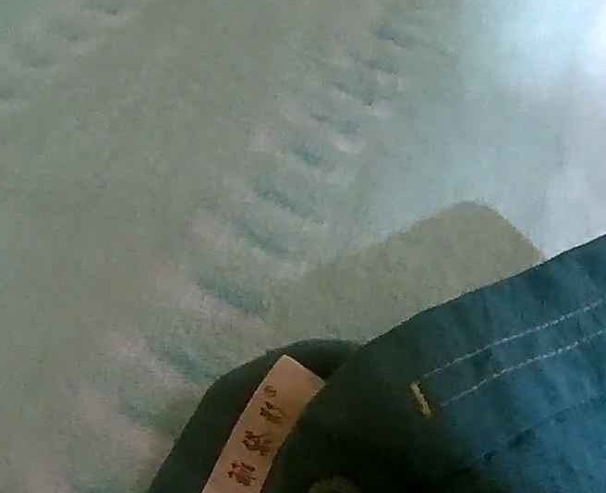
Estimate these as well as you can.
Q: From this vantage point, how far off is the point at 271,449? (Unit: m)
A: 0.155 m
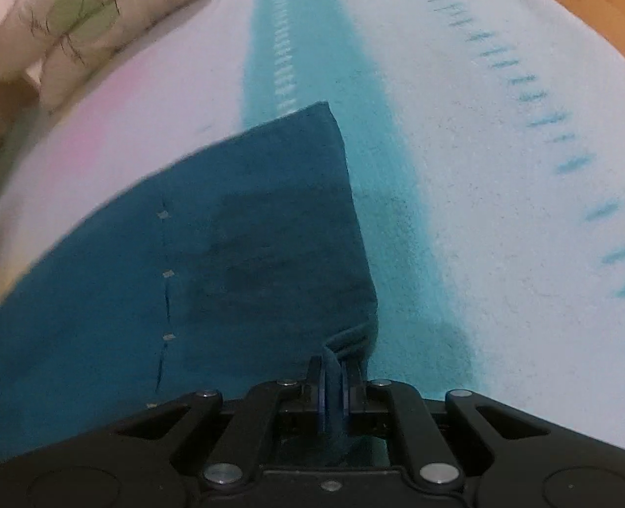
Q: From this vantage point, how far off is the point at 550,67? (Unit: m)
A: 0.156 m
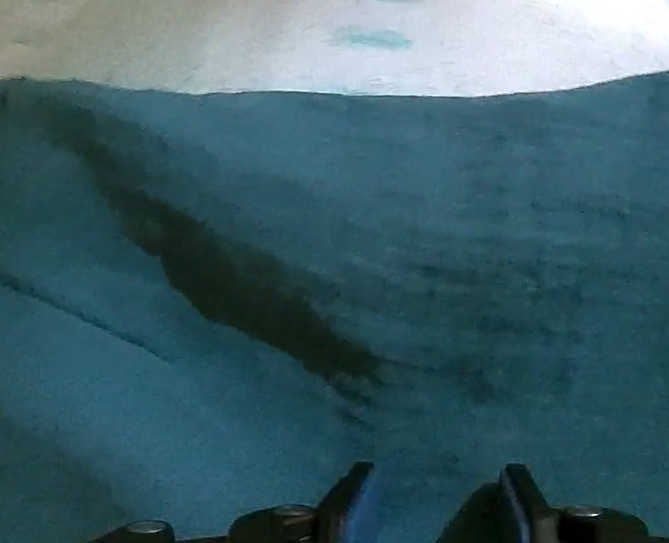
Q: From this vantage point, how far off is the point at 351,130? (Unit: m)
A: 0.171 m
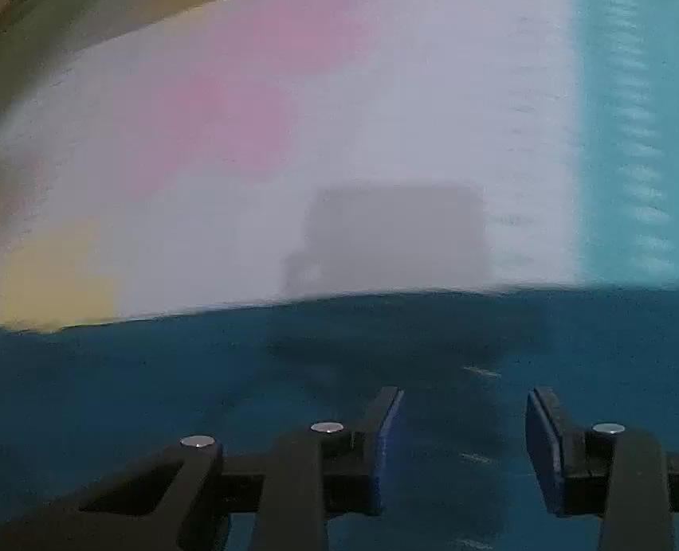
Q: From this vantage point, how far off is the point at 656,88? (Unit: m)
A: 0.321 m
